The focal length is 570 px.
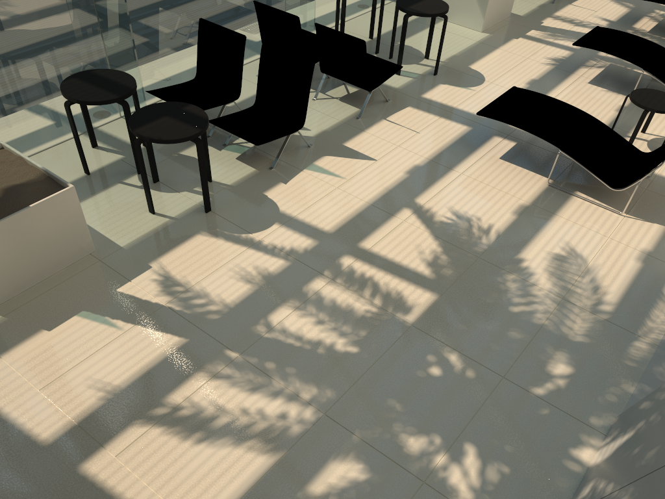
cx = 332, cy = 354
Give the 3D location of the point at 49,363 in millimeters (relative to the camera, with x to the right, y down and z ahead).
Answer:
(-2047, 62, 4099)

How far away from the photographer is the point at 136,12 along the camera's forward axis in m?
5.96

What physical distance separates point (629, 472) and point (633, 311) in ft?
7.22

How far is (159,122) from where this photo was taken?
16.1ft

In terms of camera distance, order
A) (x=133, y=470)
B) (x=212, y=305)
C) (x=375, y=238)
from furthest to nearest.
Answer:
(x=375, y=238)
(x=212, y=305)
(x=133, y=470)

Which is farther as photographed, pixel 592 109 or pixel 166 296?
pixel 592 109

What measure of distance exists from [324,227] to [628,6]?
8584 millimetres

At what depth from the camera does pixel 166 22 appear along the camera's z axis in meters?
6.30

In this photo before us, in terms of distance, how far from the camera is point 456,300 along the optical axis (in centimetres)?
478

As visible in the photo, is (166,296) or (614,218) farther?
(614,218)

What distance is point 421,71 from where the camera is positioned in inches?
304

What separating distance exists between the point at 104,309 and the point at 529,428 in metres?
3.34

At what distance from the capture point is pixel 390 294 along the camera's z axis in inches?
188

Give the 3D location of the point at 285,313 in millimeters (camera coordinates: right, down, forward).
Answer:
(-380, -334, 4566)

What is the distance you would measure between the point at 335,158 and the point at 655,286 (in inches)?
134

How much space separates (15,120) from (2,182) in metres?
1.52

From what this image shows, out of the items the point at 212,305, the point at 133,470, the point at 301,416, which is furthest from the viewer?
the point at 212,305

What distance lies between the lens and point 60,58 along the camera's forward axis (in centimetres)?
558

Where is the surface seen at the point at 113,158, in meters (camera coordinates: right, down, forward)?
(-2.28, -2.04, 5.89)

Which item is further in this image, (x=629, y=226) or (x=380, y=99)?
(x=380, y=99)

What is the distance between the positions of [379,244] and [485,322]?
4.11 ft

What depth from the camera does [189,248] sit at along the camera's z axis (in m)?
5.02

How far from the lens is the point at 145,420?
3835 mm
